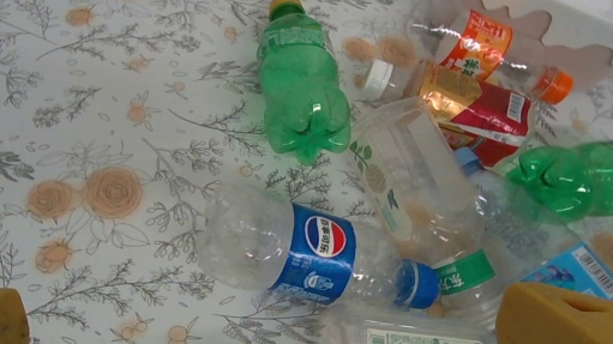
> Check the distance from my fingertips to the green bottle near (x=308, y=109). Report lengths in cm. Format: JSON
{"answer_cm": 23.5}
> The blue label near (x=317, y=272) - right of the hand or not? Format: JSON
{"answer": true}
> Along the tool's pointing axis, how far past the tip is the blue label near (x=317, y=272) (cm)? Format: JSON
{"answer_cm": 14.3}
